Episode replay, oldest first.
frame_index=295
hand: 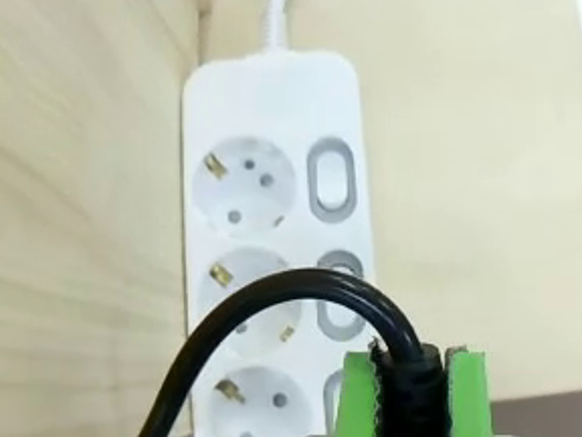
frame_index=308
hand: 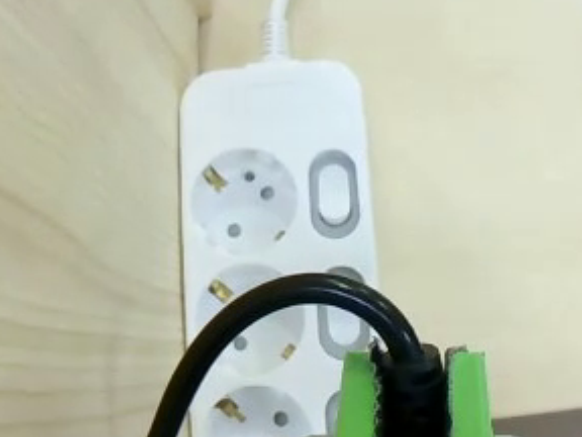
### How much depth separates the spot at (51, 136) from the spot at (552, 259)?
About 0.122 m.

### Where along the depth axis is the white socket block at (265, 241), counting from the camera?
About 0.261 m.

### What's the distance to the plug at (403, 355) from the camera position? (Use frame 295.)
About 0.132 m.

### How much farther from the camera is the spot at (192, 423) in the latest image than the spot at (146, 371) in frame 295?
0.041 m.

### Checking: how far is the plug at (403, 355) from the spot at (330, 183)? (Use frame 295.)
About 0.140 m.

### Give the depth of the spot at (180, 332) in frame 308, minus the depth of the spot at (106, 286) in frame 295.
0.069 m.

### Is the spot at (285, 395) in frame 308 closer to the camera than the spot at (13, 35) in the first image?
Nope.

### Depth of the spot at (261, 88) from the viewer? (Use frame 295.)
About 0.276 m.

